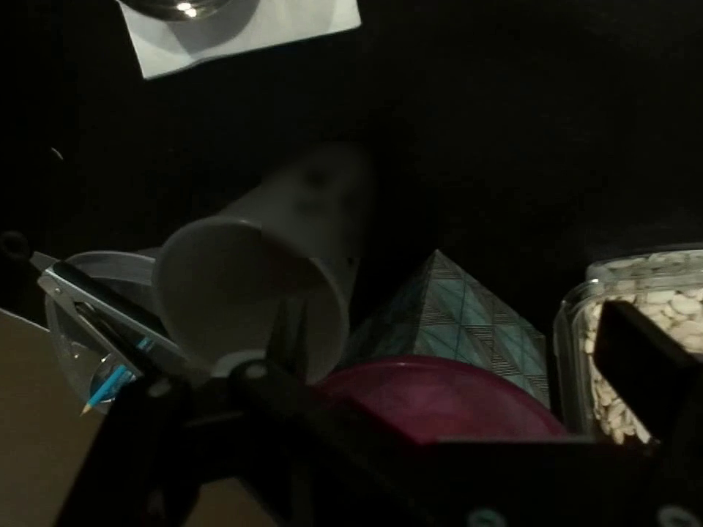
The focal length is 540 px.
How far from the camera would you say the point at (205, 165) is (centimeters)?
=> Approx. 42.2 cm.
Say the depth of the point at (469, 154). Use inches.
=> Approx. 14.5 in.
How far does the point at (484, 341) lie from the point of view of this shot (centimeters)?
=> Approx. 35.0 cm.
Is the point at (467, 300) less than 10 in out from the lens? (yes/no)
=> No.
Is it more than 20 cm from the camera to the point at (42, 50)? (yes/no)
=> Yes.
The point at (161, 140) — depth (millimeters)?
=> Approx. 420 mm.
